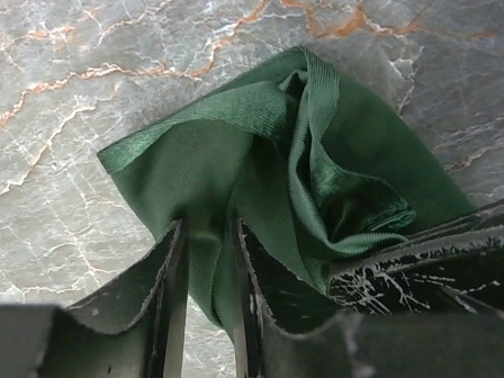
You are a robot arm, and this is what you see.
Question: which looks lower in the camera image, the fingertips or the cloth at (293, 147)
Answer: In the camera image, the fingertips appear lower than the cloth at (293, 147).

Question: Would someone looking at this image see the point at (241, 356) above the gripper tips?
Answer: No.

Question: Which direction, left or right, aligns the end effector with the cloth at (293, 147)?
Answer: Easy: right.

